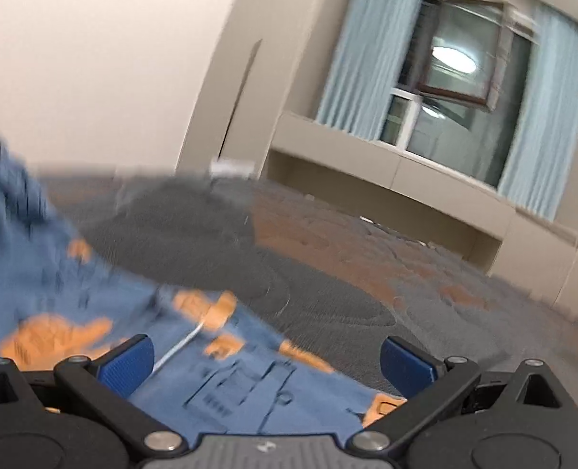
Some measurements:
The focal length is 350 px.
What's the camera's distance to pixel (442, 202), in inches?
67 in
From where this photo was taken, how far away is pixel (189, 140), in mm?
2056 mm
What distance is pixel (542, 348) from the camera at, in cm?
53 cm
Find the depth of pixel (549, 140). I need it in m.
1.81 m
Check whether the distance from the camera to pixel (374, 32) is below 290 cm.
Yes
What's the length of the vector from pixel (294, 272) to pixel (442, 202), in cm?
147 cm
